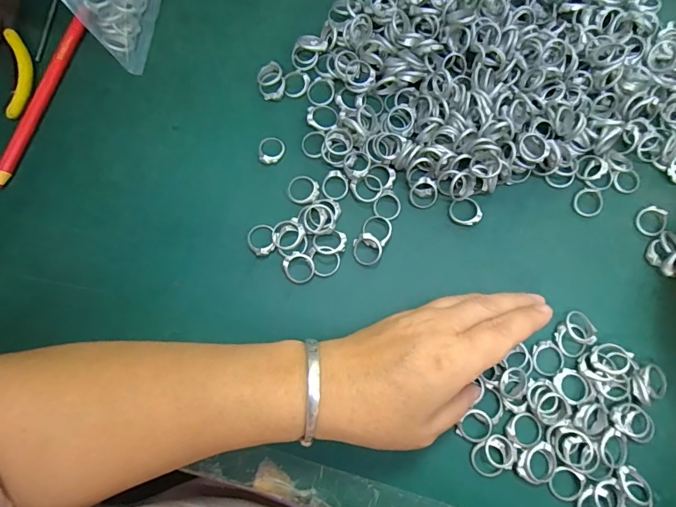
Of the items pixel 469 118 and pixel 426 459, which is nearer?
pixel 426 459

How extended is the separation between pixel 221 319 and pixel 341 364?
0.103 meters

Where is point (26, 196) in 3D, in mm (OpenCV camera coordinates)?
(-219, -40, 299)

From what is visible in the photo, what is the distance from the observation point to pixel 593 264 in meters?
0.282

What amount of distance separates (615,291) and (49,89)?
0.430 meters

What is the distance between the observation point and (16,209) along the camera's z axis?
0.296m

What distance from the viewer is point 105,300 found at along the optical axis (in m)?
0.288

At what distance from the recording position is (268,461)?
0.262 m

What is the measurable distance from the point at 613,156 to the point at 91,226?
0.375 meters

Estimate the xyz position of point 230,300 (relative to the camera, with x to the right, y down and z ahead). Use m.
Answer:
(-0.073, 0.032, 0.284)

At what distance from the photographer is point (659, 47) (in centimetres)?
29.3

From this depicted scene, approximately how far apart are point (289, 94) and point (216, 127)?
60 mm

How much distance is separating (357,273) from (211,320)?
0.339ft

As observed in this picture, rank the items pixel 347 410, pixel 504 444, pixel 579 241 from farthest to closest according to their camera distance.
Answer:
pixel 579 241 → pixel 504 444 → pixel 347 410

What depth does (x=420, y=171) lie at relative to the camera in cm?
29.5

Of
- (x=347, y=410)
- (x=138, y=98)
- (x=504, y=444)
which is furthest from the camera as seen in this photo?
(x=138, y=98)

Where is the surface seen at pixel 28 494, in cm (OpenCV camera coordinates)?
(-14.3, 11.2, 19.9)

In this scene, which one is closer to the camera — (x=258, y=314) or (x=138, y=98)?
(x=258, y=314)

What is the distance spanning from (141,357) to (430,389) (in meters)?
0.151

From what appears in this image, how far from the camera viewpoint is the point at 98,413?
205 mm

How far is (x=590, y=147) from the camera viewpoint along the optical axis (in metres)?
0.292

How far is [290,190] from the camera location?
29.7 cm

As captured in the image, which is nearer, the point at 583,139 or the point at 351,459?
the point at 351,459
